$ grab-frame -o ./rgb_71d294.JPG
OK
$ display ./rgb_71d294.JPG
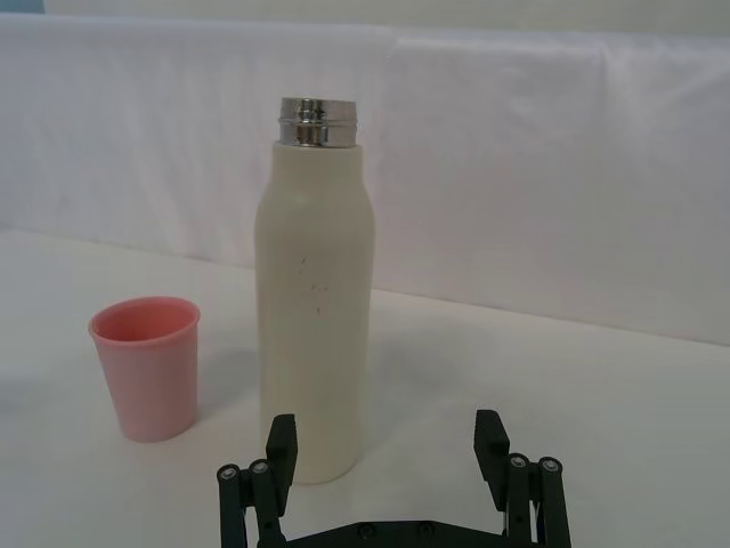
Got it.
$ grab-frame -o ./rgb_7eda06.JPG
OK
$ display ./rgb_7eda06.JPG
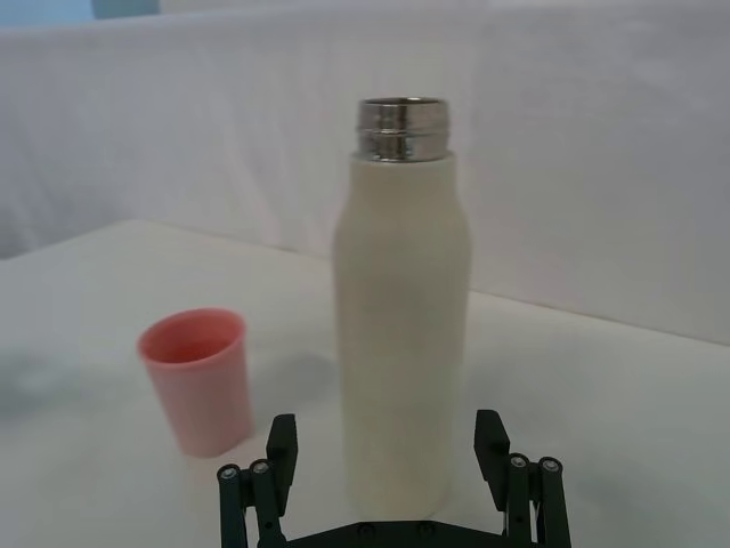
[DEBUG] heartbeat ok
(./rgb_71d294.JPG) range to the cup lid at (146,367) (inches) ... 10.9
